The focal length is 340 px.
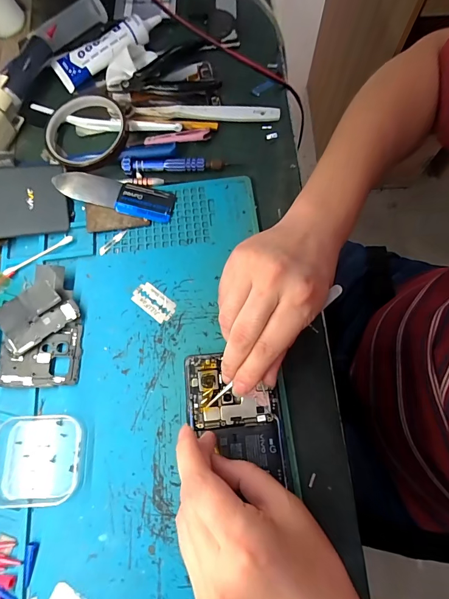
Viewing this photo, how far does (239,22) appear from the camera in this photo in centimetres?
40.5

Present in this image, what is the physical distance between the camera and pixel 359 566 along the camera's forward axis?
229 millimetres

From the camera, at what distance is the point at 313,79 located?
1.119m

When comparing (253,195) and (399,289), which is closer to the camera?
(253,195)

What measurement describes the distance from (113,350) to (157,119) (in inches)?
10.02

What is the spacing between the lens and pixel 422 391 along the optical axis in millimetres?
396

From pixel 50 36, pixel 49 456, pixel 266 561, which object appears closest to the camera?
pixel 266 561

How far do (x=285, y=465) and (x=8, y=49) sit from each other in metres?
0.548

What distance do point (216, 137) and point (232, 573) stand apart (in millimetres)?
369

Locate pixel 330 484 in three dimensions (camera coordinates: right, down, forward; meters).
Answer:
(0.082, 0.143, 0.265)

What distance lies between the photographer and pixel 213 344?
29.9 cm

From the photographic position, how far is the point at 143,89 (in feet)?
1.257

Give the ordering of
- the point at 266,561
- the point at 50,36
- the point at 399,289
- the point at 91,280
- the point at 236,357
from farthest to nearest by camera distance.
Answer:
the point at 399,289
the point at 50,36
the point at 91,280
the point at 236,357
the point at 266,561

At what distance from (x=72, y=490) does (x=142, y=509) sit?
0.185ft

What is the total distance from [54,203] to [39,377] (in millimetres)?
168

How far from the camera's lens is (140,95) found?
0.387 m

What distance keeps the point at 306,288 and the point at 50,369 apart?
224mm

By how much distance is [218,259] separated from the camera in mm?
324

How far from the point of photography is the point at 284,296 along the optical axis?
0.223m

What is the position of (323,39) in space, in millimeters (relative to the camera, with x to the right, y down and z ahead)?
(280, -731, 965)

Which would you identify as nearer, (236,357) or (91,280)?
(236,357)

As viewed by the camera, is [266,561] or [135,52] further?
[135,52]

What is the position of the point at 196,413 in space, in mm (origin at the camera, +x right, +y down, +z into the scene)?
(-23, 93, 278)
